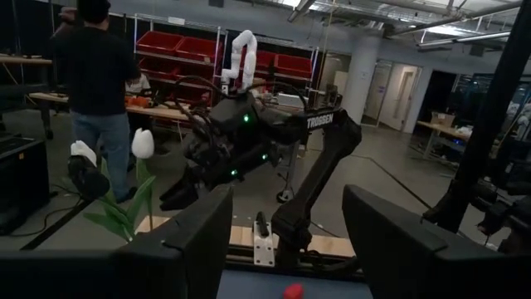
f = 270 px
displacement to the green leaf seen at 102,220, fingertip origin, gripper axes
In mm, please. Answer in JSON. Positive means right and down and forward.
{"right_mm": -250, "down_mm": 170, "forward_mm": 232}

